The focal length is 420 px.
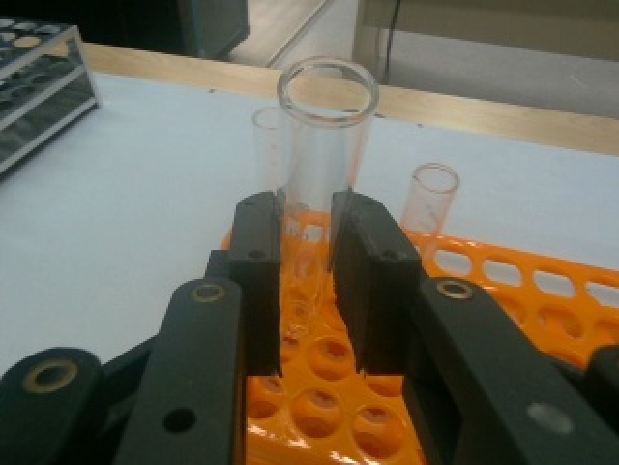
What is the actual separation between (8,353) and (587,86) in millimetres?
2223

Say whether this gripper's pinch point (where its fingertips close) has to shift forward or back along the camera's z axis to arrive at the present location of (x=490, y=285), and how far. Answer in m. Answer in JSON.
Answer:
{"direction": "forward", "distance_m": 0.086}

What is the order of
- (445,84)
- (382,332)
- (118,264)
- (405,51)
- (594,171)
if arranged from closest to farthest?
1. (382,332)
2. (118,264)
3. (594,171)
4. (445,84)
5. (405,51)

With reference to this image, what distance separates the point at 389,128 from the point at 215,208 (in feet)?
0.569

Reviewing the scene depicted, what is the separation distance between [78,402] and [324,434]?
0.117 metres

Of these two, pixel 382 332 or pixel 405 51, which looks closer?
pixel 382 332

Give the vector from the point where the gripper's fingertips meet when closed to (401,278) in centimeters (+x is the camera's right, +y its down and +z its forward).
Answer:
(1.7, 0.2, -3.4)

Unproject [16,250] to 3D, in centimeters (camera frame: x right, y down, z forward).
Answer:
(-19.2, 1.2, 26.0)

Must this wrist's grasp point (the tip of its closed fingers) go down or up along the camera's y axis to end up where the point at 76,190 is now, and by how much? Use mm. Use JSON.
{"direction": "up", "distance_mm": 38}

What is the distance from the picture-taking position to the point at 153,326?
228 mm

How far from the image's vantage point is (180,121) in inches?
14.62

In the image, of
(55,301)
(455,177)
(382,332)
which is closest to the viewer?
(382,332)

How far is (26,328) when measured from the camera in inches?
8.76

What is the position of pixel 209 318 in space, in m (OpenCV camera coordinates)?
(-0.016, 0.014, 0.066)

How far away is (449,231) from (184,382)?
261 millimetres

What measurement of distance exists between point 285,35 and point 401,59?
2.102ft

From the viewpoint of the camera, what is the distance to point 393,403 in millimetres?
157

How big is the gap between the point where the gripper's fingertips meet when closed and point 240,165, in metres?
0.232

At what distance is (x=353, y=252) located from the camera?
0.087 metres

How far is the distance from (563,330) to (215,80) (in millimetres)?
414

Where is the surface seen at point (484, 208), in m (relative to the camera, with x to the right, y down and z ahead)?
(0.123, -0.017, 0.307)

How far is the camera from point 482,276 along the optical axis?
0.202 m

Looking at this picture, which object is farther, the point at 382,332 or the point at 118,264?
the point at 118,264

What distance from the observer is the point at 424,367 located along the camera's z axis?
0.077 meters

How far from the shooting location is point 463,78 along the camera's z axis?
1.871m

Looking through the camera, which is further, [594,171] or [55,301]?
[594,171]

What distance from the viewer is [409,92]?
0.462 m
